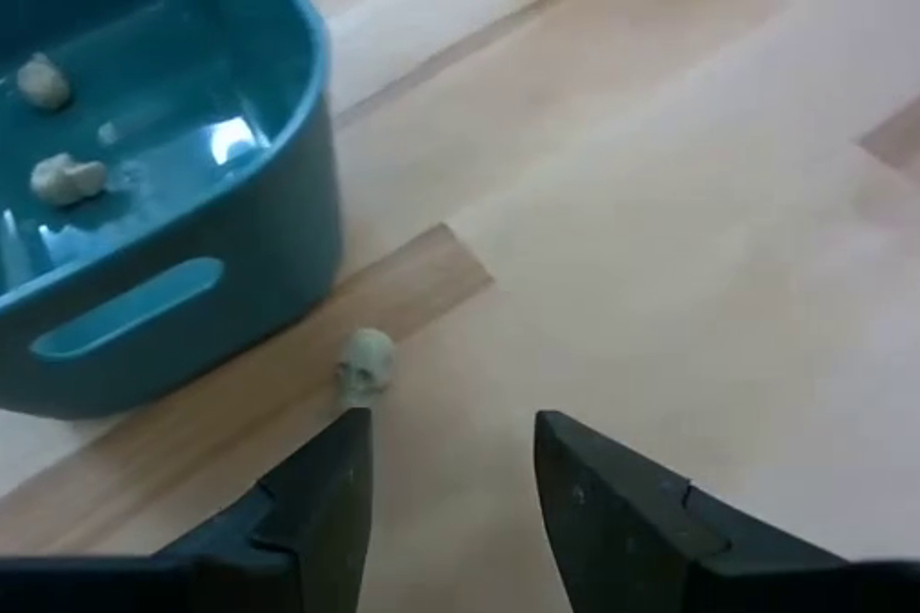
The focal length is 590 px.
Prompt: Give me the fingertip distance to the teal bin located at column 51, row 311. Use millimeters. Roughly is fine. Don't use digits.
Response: seventy millimetres

